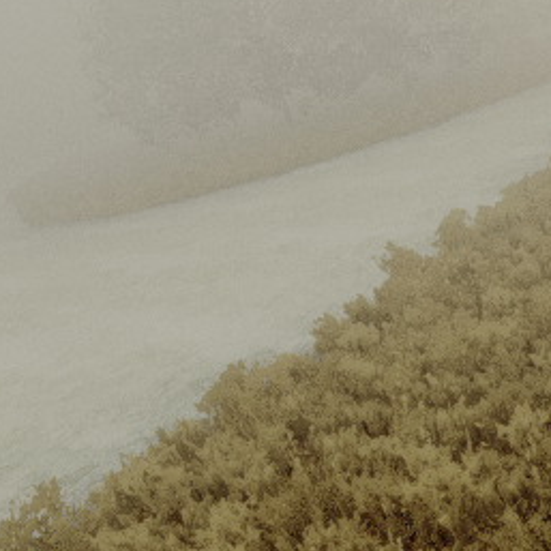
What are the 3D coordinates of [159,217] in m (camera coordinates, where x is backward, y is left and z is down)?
(-24.66, 3.84, -1.92)

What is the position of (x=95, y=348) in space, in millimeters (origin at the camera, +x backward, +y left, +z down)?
(-13386, 3296, 1411)

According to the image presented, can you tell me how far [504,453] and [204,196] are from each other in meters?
21.5

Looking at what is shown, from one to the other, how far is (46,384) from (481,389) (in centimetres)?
818

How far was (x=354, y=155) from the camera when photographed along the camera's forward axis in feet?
85.6

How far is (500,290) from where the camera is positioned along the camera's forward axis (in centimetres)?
798

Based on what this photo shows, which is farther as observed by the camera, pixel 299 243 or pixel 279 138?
pixel 279 138

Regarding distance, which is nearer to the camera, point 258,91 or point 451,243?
point 451,243

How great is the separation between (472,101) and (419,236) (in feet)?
61.4

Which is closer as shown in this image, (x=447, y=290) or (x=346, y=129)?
(x=447, y=290)

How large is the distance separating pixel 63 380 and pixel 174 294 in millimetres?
3757

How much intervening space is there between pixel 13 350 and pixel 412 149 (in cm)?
1529

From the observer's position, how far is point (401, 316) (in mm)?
8930

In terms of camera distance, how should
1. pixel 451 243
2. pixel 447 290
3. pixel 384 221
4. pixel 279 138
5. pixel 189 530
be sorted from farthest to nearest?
pixel 279 138, pixel 384 221, pixel 451 243, pixel 447 290, pixel 189 530

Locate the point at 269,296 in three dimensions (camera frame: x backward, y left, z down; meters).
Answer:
(-13.13, 0.06, 0.43)

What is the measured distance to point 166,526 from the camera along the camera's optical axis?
5755 millimetres

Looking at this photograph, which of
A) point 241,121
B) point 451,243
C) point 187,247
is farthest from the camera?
point 241,121

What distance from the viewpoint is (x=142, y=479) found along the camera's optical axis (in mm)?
6351

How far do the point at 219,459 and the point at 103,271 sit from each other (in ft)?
44.6
